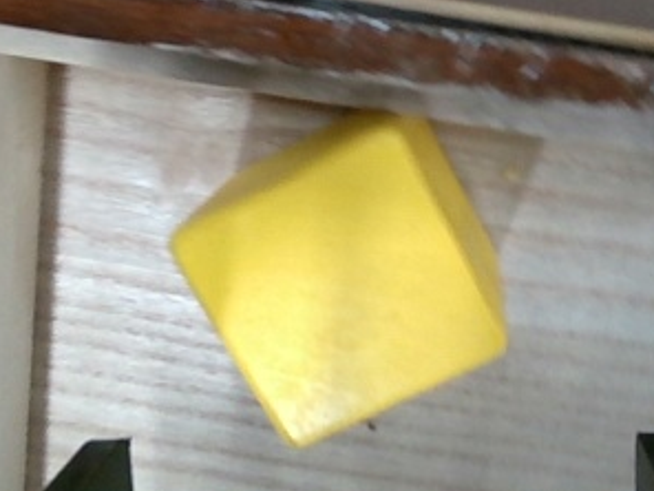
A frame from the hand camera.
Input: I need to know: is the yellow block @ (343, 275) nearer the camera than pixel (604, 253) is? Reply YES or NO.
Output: YES
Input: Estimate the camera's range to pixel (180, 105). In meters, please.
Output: I'd say 0.20 meters.
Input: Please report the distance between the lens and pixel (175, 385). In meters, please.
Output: Approximately 0.23 meters.
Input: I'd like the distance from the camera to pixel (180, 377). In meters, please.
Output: It's about 0.23 meters away.
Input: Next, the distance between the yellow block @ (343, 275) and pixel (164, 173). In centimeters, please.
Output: Just about 7 centimeters.
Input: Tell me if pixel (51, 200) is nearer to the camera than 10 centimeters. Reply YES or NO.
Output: NO
